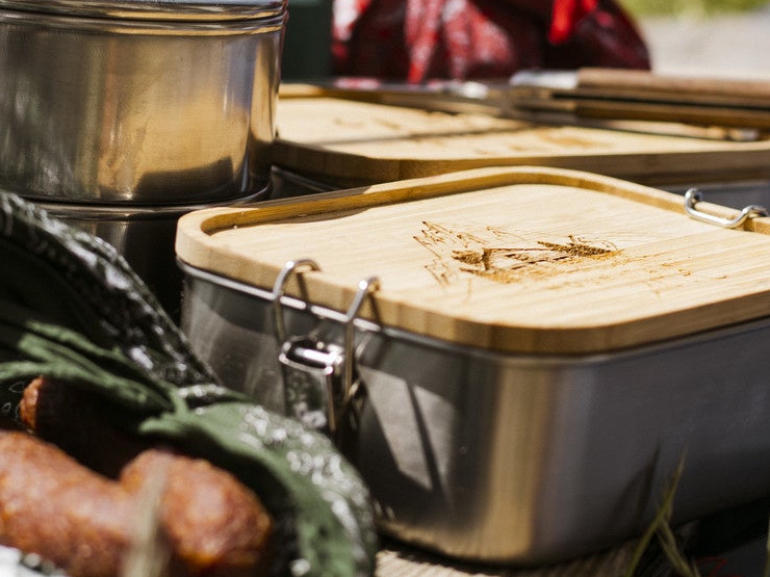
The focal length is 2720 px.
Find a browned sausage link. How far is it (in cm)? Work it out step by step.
Position in the image: (181, 481)
Opposite edges: (29, 382), (266, 575)
Apparent size = √((266 − 29)² + (575 − 382)²) = 306 px
Real size ≈ 7.6 cm
Depth = focal length × real size ÷ apparent size = 2720 × 7.6 ÷ 306 = 67.6 cm
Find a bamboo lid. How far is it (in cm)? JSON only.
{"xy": [535, 258], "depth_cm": 77.3}
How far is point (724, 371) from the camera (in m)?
0.746
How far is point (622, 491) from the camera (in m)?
0.730
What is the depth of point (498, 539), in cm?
71.5
